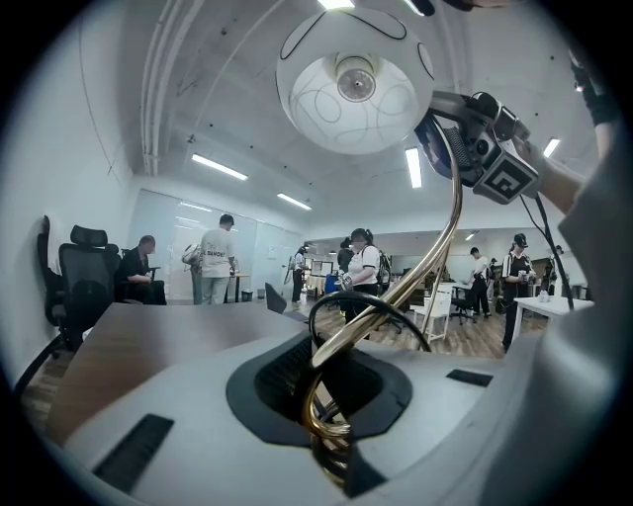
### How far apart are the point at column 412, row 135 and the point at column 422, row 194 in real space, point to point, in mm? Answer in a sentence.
A straight line from the point at column 412, row 135 to the point at column 422, row 194 would be 1818 mm long.

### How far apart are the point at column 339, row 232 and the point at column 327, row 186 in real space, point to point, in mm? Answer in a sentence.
A straight line from the point at column 339, row 232 to the point at column 327, row 186 would be 1560 mm long.

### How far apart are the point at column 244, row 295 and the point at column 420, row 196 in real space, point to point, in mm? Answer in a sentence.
A straight line from the point at column 244, row 295 to the point at column 420, row 196 would be 5269 mm long.

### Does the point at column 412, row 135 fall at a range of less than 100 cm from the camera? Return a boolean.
false

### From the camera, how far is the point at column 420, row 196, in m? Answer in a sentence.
The point at column 420, row 196 lies at roughly 3.462 m from the camera.

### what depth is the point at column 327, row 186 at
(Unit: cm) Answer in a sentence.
The point at column 327, row 186 lies at roughly 447.4 cm from the camera.

